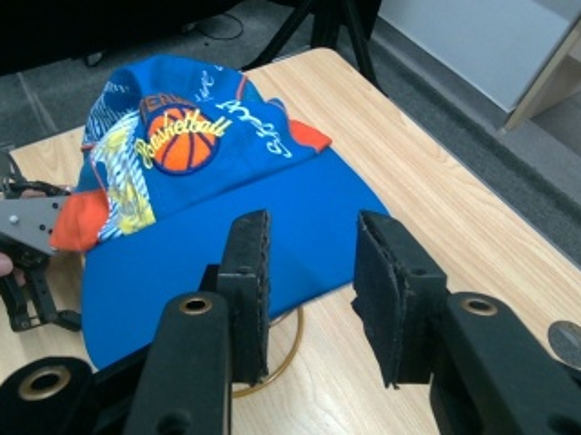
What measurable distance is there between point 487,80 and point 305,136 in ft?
4.926

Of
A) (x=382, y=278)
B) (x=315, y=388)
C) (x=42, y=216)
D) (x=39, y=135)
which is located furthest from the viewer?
(x=39, y=135)

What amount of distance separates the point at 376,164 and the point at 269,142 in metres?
0.368

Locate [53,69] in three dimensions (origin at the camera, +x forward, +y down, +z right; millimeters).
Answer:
(1506, -580, -927)

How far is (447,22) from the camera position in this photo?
1469 millimetres

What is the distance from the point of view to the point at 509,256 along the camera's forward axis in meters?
0.472

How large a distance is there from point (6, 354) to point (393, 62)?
170.6cm

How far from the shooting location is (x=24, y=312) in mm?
327

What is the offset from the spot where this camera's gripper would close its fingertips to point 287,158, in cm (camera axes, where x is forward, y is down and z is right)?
(8.0, -3.5, -0.7)

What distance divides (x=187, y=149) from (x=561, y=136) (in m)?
1.737

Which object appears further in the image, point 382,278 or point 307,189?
point 307,189

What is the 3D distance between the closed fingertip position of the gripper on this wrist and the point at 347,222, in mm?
64

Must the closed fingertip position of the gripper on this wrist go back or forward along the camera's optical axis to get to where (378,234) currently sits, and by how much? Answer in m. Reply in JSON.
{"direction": "back", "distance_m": 0.022}

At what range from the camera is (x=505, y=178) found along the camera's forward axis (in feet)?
4.511

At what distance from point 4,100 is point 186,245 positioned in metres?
1.646

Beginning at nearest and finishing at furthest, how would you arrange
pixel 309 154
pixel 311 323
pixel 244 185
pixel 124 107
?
pixel 244 185 → pixel 309 154 → pixel 124 107 → pixel 311 323

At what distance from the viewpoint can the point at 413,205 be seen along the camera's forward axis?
50.2 centimetres

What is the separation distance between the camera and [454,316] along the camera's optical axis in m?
0.066

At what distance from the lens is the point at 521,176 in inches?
54.47

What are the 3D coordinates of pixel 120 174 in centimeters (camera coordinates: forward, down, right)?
(19.1, -2.1, -8.4)

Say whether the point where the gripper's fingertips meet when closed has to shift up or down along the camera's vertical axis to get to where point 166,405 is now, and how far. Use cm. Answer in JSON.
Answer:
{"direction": "down", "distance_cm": 1.7}

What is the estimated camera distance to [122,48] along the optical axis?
160.7cm

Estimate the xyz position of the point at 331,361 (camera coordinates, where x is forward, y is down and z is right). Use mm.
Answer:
(385, 141, 40)

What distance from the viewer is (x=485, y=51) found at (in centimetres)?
140.9

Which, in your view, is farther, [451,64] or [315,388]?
[451,64]

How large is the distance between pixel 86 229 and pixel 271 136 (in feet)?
0.372
